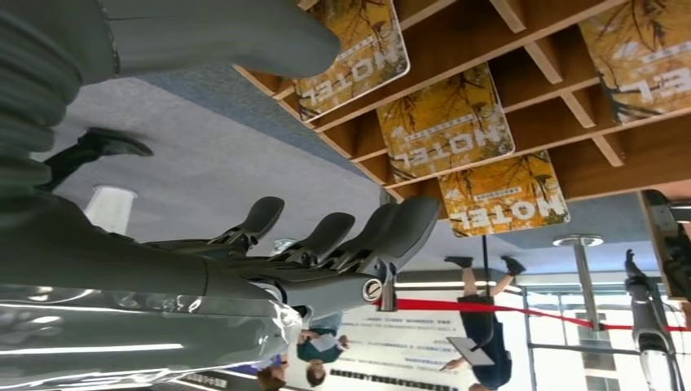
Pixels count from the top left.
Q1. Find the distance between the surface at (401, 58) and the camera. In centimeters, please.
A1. about 15.2 centimeters

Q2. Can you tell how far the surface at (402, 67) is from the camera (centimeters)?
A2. about 15.1 centimeters

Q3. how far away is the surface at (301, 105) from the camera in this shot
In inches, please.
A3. about 7.2 inches

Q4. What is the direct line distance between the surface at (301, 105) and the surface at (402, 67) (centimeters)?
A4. about 5.7 centimeters

